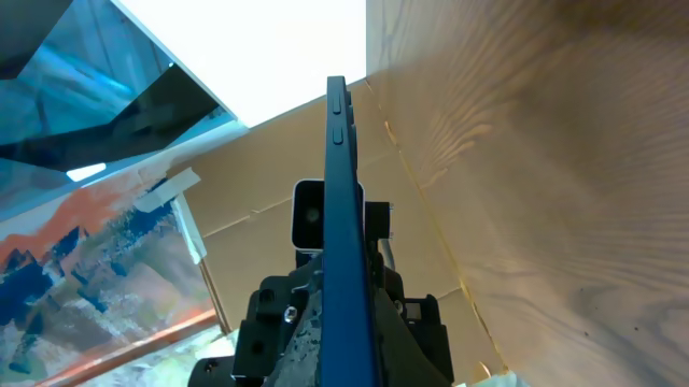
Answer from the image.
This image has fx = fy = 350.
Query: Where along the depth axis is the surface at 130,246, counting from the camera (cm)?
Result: 87.7
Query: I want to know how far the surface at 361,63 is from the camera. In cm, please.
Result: 86.2
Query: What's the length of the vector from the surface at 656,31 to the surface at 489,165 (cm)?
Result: 26.6
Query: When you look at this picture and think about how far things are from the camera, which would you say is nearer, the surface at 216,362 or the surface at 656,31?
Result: surface at 656,31
